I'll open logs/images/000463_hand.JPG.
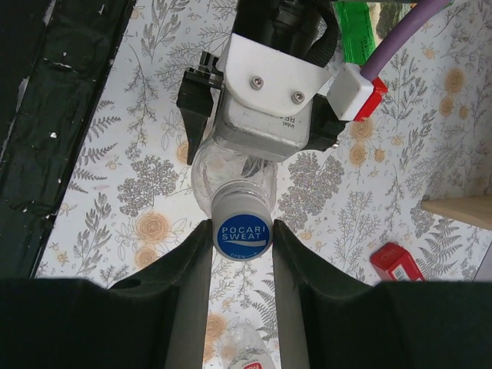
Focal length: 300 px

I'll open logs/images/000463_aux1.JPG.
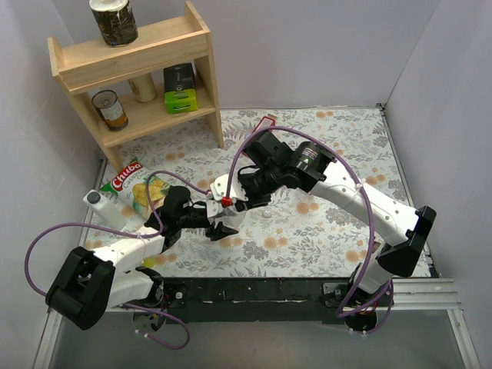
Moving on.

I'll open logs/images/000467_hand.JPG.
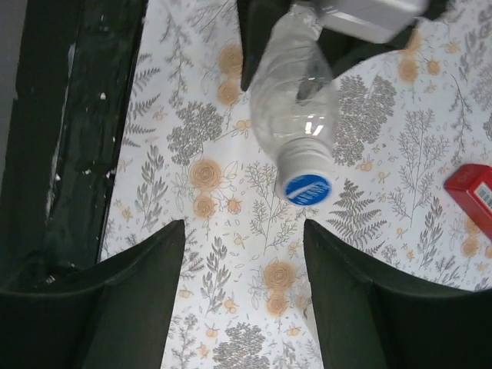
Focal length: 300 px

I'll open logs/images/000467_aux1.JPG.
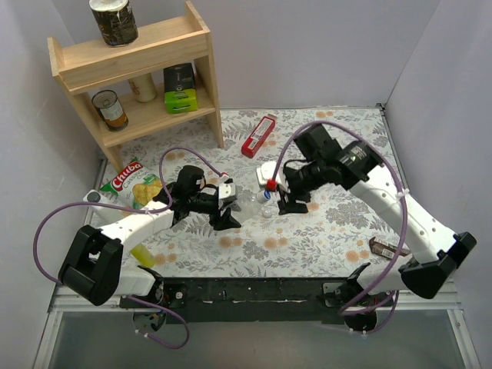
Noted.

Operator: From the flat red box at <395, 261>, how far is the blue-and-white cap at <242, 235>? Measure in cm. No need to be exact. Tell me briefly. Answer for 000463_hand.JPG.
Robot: It comes to 40 centimeters.
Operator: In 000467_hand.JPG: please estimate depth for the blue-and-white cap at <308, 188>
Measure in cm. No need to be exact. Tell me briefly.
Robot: The depth is 16 centimeters.
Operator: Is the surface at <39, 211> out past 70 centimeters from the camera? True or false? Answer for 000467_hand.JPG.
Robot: false
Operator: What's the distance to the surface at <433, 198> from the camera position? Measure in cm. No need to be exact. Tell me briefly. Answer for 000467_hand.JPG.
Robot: 44 centimeters.
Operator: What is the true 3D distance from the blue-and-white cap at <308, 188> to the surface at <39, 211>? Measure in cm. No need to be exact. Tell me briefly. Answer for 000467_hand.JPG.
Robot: Close to 35 centimeters.
